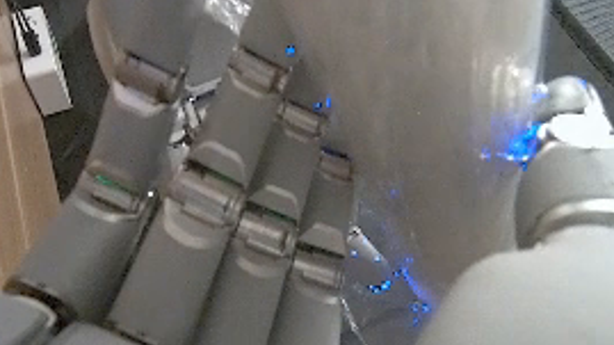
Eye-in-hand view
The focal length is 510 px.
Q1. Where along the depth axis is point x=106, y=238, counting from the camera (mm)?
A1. Somewhere near 99 mm.

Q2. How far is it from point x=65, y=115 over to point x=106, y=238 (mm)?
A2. About 768 mm apart.

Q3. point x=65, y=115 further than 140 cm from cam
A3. Nope.

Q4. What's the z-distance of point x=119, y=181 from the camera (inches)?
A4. Looks like 4.2 in.

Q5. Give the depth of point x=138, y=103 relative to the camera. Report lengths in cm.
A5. The depth is 11.1 cm.

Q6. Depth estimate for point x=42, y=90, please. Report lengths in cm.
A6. Depth: 72.1 cm.

